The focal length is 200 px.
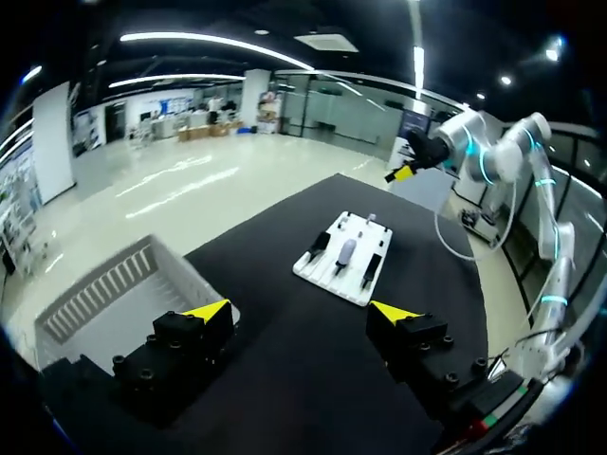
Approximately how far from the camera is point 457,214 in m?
2.373

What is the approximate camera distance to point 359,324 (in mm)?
291

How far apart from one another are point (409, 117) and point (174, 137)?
6.234 metres

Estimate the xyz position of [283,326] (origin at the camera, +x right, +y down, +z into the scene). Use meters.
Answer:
(-0.035, 0.144, 0.274)

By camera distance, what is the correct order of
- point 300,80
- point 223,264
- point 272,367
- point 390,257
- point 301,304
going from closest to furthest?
1. point 272,367
2. point 301,304
3. point 223,264
4. point 390,257
5. point 300,80

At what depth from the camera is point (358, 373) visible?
21.9 cm

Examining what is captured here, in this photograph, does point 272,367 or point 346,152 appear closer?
point 272,367

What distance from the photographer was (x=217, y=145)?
391.7 cm

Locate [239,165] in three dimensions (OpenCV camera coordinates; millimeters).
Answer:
(-1105, -1077, 3047)

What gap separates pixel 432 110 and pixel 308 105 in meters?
3.190

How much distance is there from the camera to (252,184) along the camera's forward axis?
8.164 ft

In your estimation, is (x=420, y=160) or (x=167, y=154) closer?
(x=420, y=160)

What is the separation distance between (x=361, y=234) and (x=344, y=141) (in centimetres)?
474.1

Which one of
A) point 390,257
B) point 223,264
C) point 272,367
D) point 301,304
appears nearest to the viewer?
point 272,367

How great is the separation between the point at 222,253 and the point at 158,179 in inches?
121.28

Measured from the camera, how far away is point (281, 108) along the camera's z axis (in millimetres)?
4982

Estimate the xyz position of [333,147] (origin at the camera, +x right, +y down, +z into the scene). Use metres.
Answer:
(0.656, -2.039, 4.569)

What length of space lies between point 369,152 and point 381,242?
4526 millimetres

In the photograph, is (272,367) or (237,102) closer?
(272,367)

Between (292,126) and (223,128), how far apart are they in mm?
1934

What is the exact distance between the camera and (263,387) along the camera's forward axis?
0.190 m

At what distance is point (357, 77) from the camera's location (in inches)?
143.07

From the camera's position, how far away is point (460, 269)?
0.440 metres
